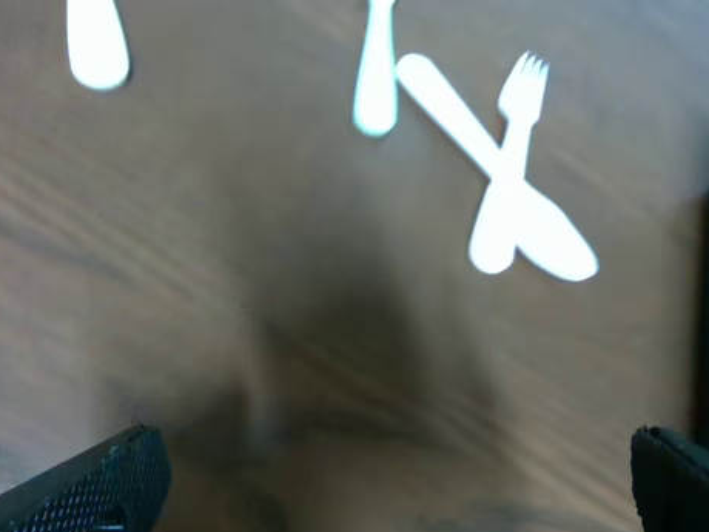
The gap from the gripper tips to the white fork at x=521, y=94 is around 11.0 inches.
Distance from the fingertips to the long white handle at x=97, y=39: 9.2 inches.
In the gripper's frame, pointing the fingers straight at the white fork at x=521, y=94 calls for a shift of 3.2 inches right and 1.5 inches up.
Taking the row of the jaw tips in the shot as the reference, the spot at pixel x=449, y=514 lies below it.
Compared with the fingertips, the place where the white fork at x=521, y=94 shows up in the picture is higher.
